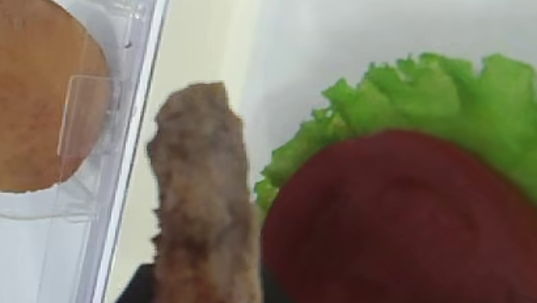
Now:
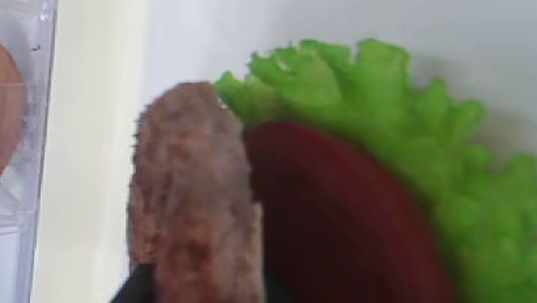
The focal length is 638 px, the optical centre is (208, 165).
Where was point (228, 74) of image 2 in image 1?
[342, 81]
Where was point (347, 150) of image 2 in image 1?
[467, 157]
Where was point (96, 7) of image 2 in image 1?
[198, 10]
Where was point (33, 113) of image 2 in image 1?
[117, 108]
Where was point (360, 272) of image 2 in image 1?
[473, 272]
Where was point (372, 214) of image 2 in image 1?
[489, 218]
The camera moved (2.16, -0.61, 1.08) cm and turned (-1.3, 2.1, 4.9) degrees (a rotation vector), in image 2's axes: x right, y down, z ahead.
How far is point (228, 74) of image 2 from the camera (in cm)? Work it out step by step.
In image 1: (342, 81)
Lens distortion: small
With the camera's turn undone = (342, 81) rotated by (1.3, -2.1, -4.9) degrees = (310, 57)
Parallax in x = 310 - 228 = 82 px
Pixels from centre = 310 - 208 = 102 px
Depth = (focal length * move right - pixels from centre * move ahead) / parallax = (638 * 2.16 - 102 * 1.08) / 82 = (1378.08 - 110.16) / 82 = 1267.92 / 82 = 15.5 cm
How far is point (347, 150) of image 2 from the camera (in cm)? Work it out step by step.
In image 1: (467, 157)
Lens distortion: small
With the camera's turn undone = (467, 157) rotated by (1.3, -2.1, -4.9) degrees = (438, 122)
Parallax in x = 438 - 347 = 91 px
Pixels from centre = 438 - 208 = 230 px
Depth = (focal length * move right - pixels from centre * move ahead) / parallax = (638 * 2.16 - 230 * 1.08) / 91 = (1378.08 - 248.4) / 91 = 1129.68 / 91 = 12.4 cm
